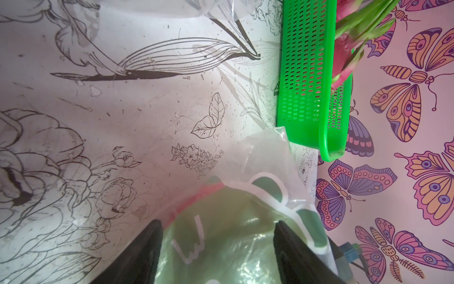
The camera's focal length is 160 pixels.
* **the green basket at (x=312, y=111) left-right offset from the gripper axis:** 0.157 meters to the right
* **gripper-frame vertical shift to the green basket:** 0.006 meters up
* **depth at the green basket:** 0.267 meters
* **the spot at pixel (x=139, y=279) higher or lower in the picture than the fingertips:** lower
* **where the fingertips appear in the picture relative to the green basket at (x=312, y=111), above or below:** below
